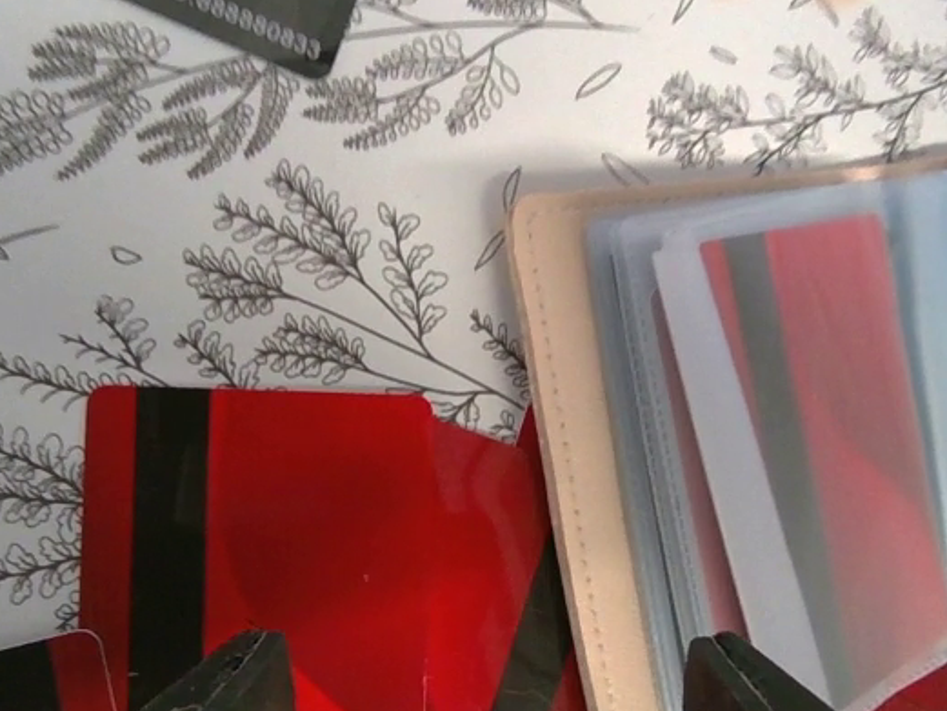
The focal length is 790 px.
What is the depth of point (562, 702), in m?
0.14
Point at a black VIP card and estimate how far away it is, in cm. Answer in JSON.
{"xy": [273, 2], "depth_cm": 12.7}
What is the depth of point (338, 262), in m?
0.13
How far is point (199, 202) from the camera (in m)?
0.12
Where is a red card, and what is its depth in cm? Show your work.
Pixel: (311, 515)
Edge pixels: (81, 604), (563, 613)
Apparent size = sqrt((563 - 81)**2 + (613 - 604)**2) = 482 px
Real size ~ 7.9 cm
Distance from the camera = focal length * real size / apparent size = 790 * 7.9 / 482 = 12.9 cm
